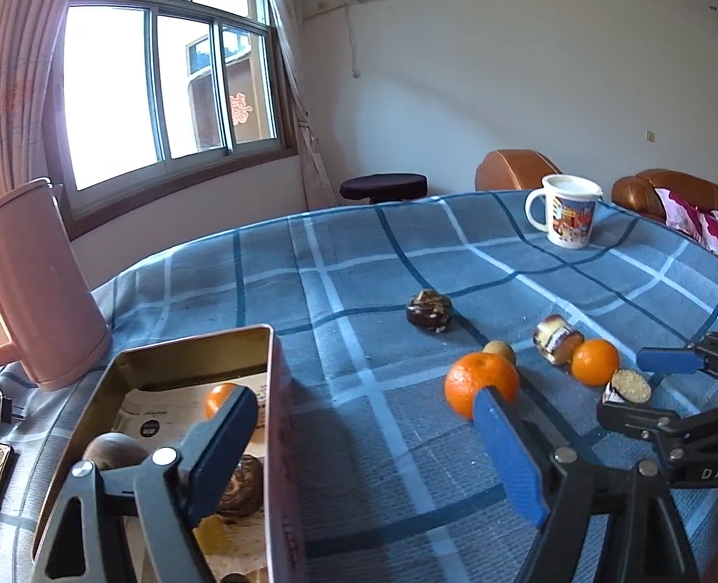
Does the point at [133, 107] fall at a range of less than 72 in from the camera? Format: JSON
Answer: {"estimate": true}
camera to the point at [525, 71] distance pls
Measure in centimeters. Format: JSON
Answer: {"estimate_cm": 175.7}
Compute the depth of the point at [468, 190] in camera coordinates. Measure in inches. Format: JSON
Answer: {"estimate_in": 92.8}
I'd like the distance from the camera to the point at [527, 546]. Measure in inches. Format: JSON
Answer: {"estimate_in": 4.0}
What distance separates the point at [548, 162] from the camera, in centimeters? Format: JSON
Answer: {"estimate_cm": 123.4}
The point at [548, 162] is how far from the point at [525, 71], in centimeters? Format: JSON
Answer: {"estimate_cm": 123.7}
